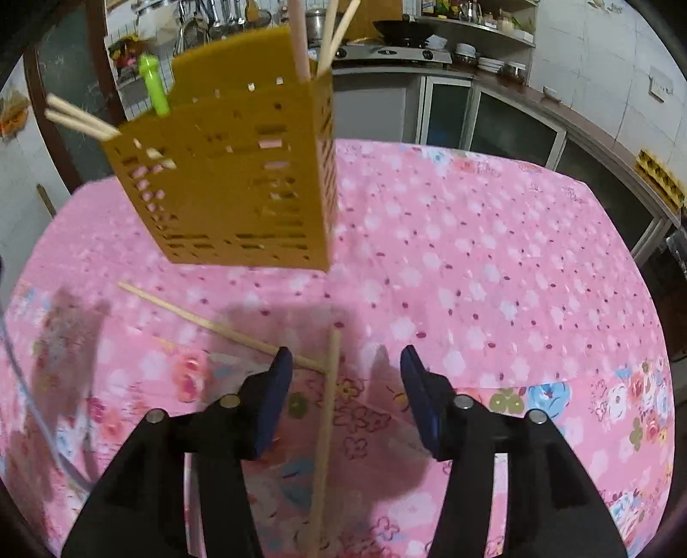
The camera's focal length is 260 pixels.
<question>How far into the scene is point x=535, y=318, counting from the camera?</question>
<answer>about 15.9 centimetres</answer>
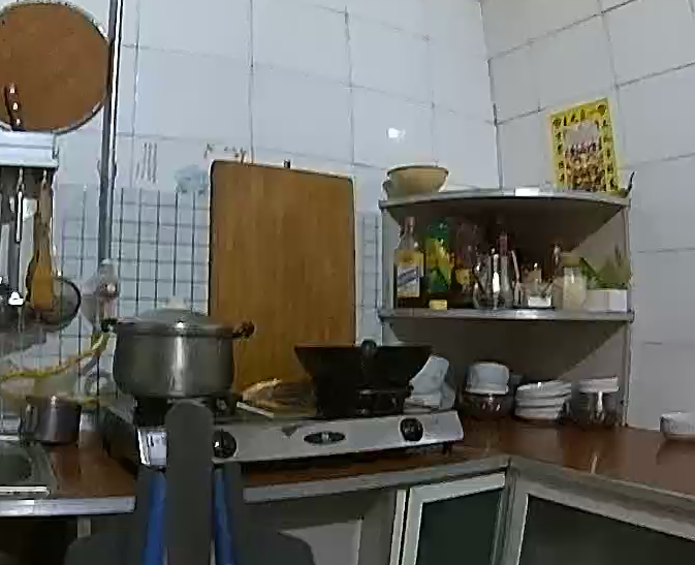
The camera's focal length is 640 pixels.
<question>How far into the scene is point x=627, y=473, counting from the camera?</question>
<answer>about 114.4 centimetres</answer>
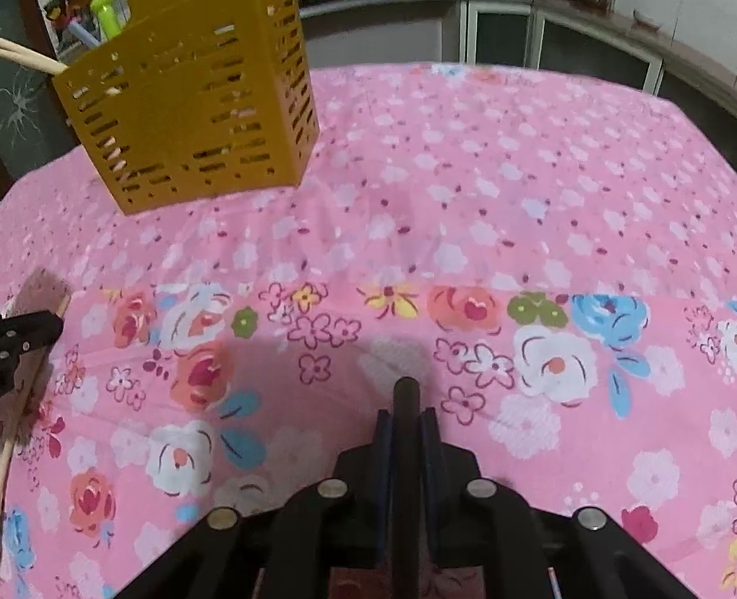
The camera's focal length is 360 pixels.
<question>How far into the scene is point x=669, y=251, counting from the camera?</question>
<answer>about 15.2 centimetres</answer>
